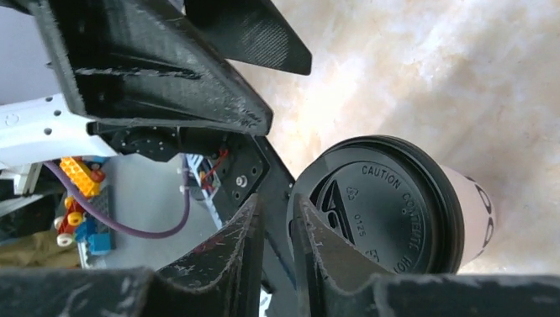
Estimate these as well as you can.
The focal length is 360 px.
How far away does the point at (522, 4) sit from the point where this was shot? (in cm)
=> The camera is separated from the point at (522, 4) by 23.3cm.
Depth of the point at (521, 175) from the viewer? (in cm)
=> The distance between the camera and the point at (521, 175) comes out to 22.8cm.
what is the distance from camera to the point at (483, 18) minus the distance to the point at (107, 101)
(in cm)
=> Relative to the point at (107, 101), the point at (483, 18) is further back by 9.1cm.
Which one is farther, camera-wise: the point at (204, 198) or the point at (240, 56)?
=> Of the two, the point at (204, 198) and the point at (240, 56), the farther is the point at (204, 198).
Quick sanity check: the point at (295, 303) more than 20cm out from the camera? Return a boolean.
=> True
Measure how far the point at (295, 303) and the point at (107, 101) are from each other. (in cm)
=> The Euclidean distance from the point at (295, 303) to the point at (107, 101) measures 27.1cm.
What distance is there between the point at (240, 56) and the point at (483, 18)? (in cm)
=> Measured in 3D, the distance from the point at (240, 56) to the point at (483, 18) is 17.9cm.
